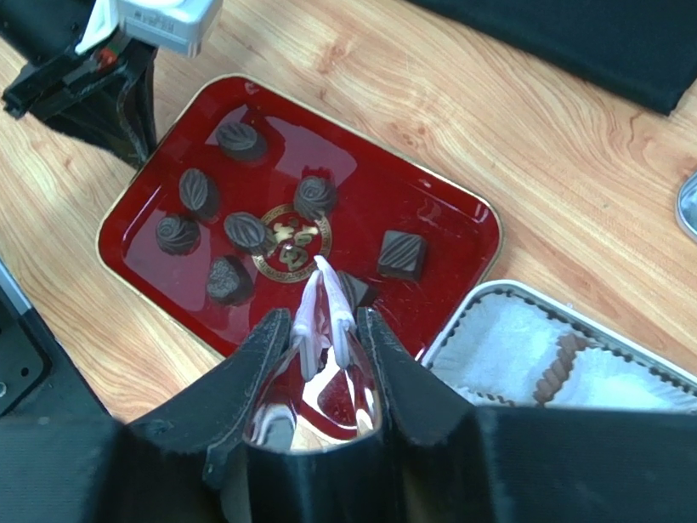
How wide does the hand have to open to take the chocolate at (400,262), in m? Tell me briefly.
Measured across, the chocolate at (400,262) comes to 0.027 m.

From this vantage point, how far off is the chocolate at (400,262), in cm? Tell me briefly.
The camera sees the chocolate at (400,262) at a depth of 34.0 cm.

